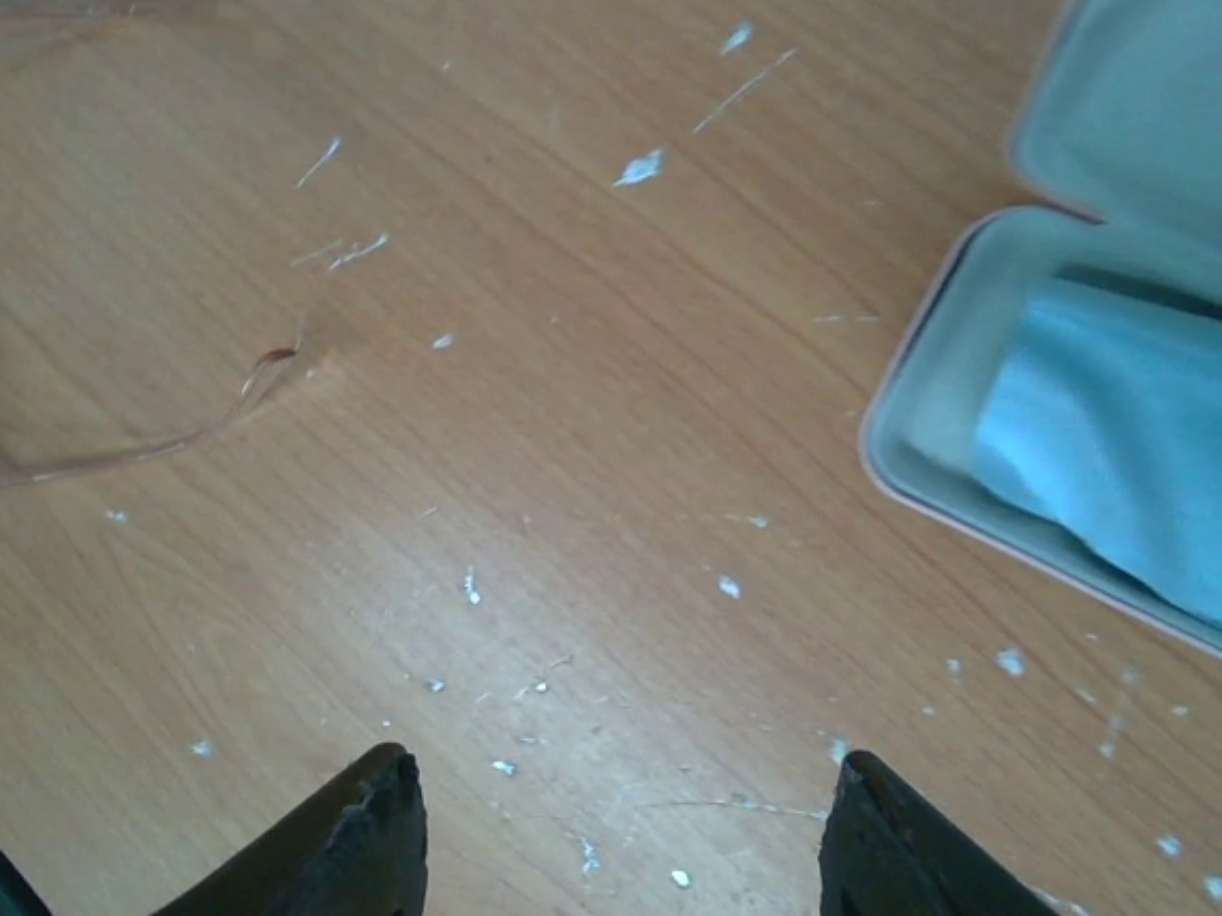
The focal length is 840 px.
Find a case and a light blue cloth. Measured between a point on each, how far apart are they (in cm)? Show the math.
Case: pixel (1158, 131), depth ≈ 15.6 cm
Light blue cloth: pixel (1139, 422), depth ≈ 17.4 cm
Difference in the image plane ≈ 5.4 cm
Depth difference = 17.4 − 15.6 = 1.8 cm
Total distance = √(difference in the image plane² + depth difference²) = √(5.4² + 1.8²) = 5.7 cm
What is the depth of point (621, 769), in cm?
22.5
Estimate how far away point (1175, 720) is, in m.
0.18
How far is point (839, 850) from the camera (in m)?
0.09
